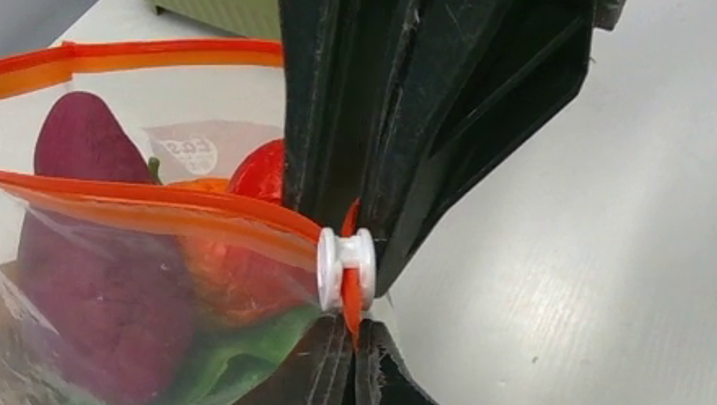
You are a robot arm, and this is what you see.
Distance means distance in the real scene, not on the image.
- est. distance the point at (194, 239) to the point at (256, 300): 2cm
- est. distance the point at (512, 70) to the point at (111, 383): 13cm
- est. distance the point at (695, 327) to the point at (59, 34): 67cm
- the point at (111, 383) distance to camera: 19cm
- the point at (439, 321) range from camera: 42cm
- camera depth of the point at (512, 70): 15cm
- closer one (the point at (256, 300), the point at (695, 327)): the point at (256, 300)
